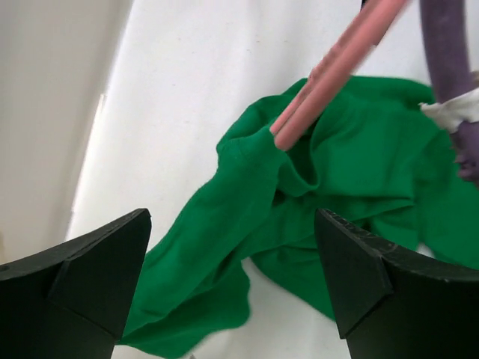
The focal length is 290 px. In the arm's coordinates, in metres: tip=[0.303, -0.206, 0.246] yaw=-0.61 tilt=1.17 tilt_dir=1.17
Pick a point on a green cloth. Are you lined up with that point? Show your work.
Green cloth: at (373, 162)
Going straight down, the gripper lands at: (320, 236)
Offset right in the picture ~ 0.068 m
Offset up in the picture ~ 0.067 m
Picture right, in the arm's axes = (cos(yaw), sin(yaw)) = (cos(-0.61), sin(-0.61)) = (0.820, -0.573)
Picture up, in the arm's axes = (-sin(yaw), cos(yaw)) = (0.573, 0.820)
Move = offset right * picture right + offset up * picture up = 0.068 * (0.820, -0.573) + 0.067 * (0.573, 0.820) = (0.094, 0.016) m
New position = tip + move = (0.303, -0.206) + (0.094, 0.016) = (0.397, -0.190) m
Distance to move = sqrt(0.094**2 + 0.016**2) = 0.095 m
Lined up (within 0.02 m)? 0.095 >= 0.02, so no
